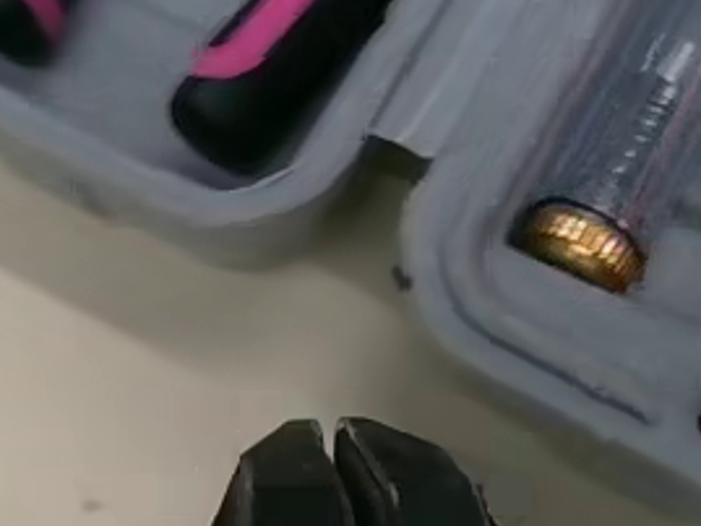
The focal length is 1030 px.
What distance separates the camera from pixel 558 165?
0.117 metres

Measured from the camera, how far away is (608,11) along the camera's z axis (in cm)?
11.8

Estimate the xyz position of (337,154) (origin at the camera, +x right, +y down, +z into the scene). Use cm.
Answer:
(-0.2, -1.1, 11.1)

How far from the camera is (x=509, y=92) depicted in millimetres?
114

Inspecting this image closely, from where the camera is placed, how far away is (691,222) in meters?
0.121

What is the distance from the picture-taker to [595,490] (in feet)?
0.378

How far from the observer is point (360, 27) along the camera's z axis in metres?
0.122

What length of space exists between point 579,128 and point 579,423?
3.6 cm

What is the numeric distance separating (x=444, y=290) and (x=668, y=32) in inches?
1.77

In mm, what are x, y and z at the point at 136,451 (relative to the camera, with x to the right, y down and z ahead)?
(-25, 22, 116)

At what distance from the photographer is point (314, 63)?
119mm

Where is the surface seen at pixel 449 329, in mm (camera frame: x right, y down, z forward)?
(10, 7, 102)

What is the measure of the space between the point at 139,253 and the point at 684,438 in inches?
2.54

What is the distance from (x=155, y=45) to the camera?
5.00 inches

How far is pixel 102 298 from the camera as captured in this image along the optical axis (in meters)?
0.122

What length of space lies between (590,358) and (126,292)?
0.178 ft

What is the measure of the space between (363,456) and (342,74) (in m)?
0.054
